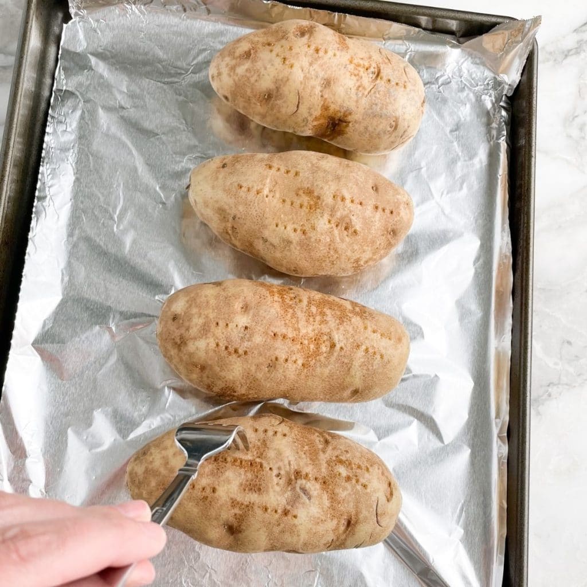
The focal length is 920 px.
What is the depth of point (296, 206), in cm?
47.1
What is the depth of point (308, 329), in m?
0.46
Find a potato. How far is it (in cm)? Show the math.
Position in the image: (277, 490)
Endpoints: (126, 478), (399, 499)
Apparent size = sqrt((399 - 126)^2 + (499 - 478)^2) = 274 px
True size: about 13.3 cm
Distance = focal length * true size / apparent size = 920 * 13.3 / 274 = 44.7 cm
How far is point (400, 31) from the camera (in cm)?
53.6
